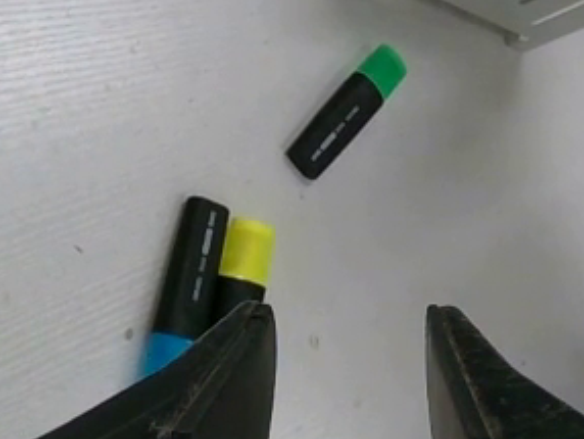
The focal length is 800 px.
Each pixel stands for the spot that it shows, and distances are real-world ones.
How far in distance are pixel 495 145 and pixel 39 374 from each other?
347 mm

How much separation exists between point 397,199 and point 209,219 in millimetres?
143

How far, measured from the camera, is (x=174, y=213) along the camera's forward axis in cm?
41.5

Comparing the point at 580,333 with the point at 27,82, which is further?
the point at 580,333

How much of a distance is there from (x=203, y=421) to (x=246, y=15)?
39.4 cm

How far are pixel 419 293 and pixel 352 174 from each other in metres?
0.087

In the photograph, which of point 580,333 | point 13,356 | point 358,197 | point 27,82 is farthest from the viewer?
point 580,333

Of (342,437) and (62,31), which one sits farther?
(342,437)

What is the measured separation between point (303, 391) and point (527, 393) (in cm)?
35.3

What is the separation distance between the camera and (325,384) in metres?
0.449

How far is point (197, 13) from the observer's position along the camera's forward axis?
1.454 ft

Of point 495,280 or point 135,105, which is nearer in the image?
point 135,105

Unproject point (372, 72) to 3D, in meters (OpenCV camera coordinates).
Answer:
(0.050, -0.089, 0.486)

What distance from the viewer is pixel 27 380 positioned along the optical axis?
0.363 meters

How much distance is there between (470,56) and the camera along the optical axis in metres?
0.565

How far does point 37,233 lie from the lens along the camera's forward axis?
1.233ft

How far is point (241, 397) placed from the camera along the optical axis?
0.117 m

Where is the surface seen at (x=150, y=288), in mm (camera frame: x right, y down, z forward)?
(-69, 34, 401)

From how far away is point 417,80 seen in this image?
531mm

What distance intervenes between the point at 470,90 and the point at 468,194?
0.077 meters

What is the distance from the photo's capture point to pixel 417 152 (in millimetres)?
519

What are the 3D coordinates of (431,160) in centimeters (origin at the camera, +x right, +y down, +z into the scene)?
(9.3, -3.9, 52.5)

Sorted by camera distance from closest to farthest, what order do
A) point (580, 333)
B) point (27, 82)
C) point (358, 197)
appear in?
point (27, 82), point (358, 197), point (580, 333)
